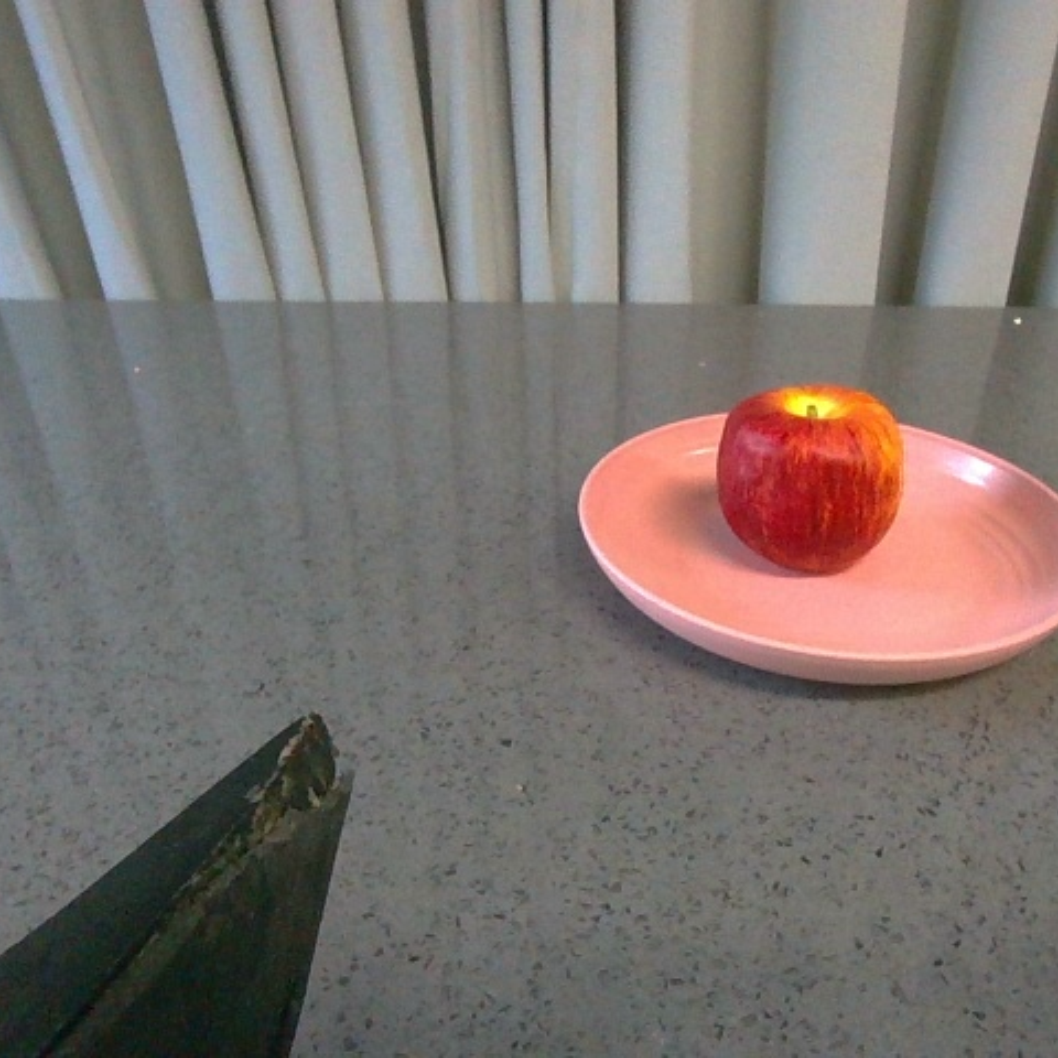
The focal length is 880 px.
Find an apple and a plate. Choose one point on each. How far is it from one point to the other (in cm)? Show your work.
Apple: pixel (810, 481), depth ≈ 31.0 cm
Plate: pixel (984, 609), depth ≈ 32.6 cm
Gap across the image ≈ 8.3 cm
Depth gap = 32.6 - 31.0 = 1.6 cm
Straight-line distance = √(gap across the image² + depth gap²) = √(8.3² + 1.6²) = 8.5 cm
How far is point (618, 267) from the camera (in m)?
0.710
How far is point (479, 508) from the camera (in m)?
0.404
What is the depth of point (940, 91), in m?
0.657
